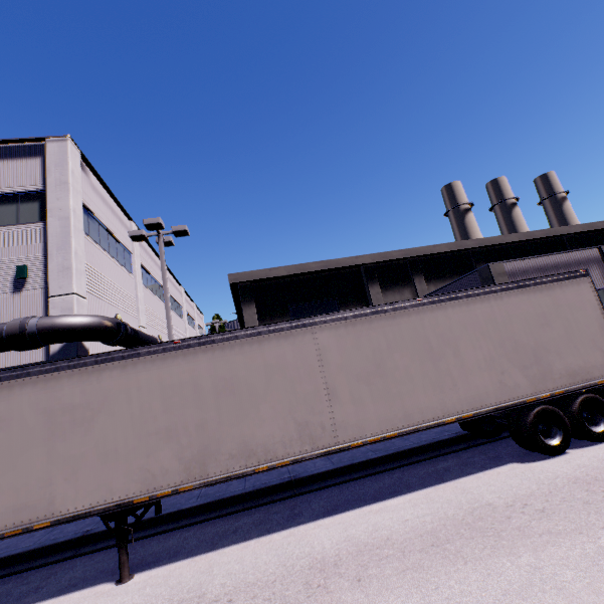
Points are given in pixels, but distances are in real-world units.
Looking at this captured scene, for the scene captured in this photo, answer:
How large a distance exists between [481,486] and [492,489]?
0.24m

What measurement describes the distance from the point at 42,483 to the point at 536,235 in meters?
35.4

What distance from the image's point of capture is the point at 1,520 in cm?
555

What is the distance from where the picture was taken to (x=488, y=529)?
5.12m

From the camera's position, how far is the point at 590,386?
7.74 meters

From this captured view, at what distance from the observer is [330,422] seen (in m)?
6.71

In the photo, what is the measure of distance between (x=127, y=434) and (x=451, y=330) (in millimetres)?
7228

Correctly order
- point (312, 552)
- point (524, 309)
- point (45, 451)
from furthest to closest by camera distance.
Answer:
point (524, 309) > point (45, 451) > point (312, 552)

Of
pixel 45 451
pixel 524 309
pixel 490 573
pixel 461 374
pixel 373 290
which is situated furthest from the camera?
pixel 373 290

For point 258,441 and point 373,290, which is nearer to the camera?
point 258,441

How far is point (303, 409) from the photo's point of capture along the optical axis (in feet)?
22.0

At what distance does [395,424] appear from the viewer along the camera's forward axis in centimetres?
689

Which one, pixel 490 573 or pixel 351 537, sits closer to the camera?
pixel 490 573

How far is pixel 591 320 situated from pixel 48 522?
12.5 m

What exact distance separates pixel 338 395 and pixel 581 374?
238 inches

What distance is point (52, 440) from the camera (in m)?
5.92

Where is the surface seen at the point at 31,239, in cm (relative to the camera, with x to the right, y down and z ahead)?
(-1129, -260, 1332)

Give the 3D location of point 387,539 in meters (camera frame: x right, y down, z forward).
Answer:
(1.41, 3.93, 5.42)

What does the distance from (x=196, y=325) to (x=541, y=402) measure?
41589 millimetres

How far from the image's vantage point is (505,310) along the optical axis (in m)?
7.93

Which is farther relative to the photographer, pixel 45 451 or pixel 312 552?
pixel 45 451

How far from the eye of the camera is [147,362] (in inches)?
255

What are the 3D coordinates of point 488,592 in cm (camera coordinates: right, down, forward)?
(221, 343, 388)
